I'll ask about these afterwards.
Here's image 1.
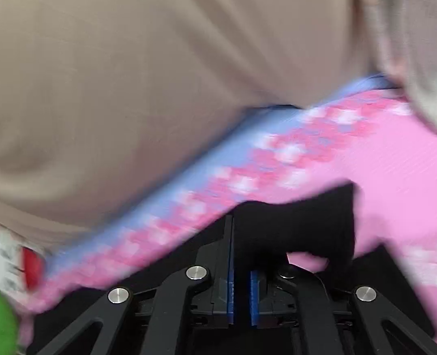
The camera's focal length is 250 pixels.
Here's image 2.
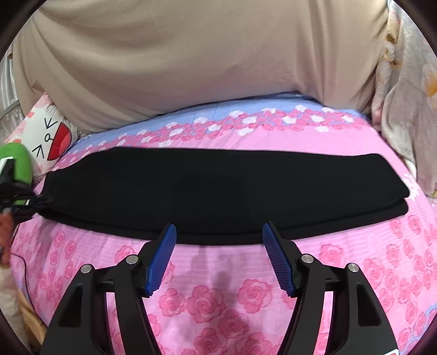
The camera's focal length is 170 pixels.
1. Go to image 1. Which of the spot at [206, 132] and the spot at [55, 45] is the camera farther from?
the spot at [206, 132]
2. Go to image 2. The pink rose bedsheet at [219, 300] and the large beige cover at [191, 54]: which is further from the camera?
the large beige cover
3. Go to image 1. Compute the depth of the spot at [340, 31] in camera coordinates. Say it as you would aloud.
thirty-two centimetres
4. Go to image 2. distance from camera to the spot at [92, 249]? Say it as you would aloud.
twenty centimetres
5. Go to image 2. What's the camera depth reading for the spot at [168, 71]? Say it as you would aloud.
thirty-seven centimetres
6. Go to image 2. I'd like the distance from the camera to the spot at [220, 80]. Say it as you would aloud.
forty-one centimetres
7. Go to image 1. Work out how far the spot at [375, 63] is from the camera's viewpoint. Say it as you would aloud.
thirty-six centimetres
